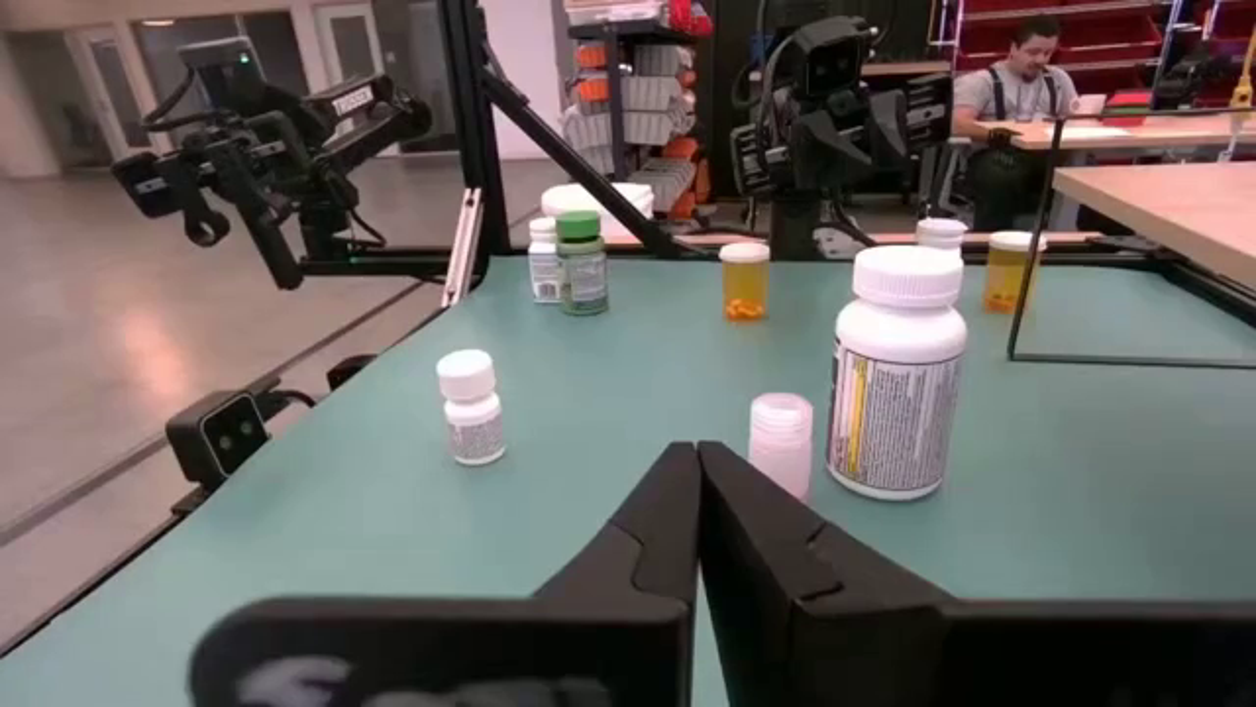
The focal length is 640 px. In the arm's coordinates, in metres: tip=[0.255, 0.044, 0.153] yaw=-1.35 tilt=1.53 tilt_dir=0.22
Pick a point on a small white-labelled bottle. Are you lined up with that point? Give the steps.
Small white-labelled bottle: pixel (464, 370)
Spot straight below the gripper: below the picture
Error right in the picture ≈ -0.117 m
Error up in the picture ≈ 0.255 m
Picture right, in the arm's axes = (cos(yaw), sin(yaw)) = (cos(-1.35), sin(-1.35)) = (0.219, -0.976)
Picture up, in the arm's axes = (-sin(yaw), cos(yaw)) = (0.976, 0.219)
Move = error right × picture right + error up × picture up = -0.117 × (0.219, -0.976) + 0.255 × (0.976, 0.219) = (0.223, 0.170) m
New position = tip + move = (0.255, 0.044) + (0.223, 0.170) = (0.478, 0.214) m
Distance to move = √(0.223² + 0.170²) = 0.280 m
Lined up (within 0.02 m)? 0.280 ≥ 0.02, so no
